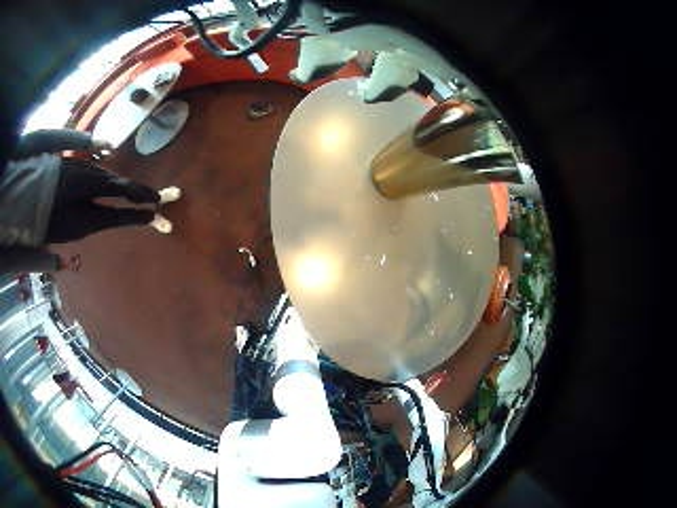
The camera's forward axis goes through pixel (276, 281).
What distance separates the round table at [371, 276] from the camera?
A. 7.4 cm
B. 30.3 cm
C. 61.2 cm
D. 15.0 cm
B
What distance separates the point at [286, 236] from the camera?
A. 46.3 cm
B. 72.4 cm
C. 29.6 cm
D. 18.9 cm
C
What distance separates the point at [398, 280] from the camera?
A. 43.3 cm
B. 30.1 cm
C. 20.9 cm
B
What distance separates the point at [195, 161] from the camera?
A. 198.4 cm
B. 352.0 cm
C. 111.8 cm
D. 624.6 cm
C
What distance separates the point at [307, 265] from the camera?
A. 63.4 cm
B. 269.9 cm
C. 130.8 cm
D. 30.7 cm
D
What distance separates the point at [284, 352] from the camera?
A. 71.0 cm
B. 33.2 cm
B
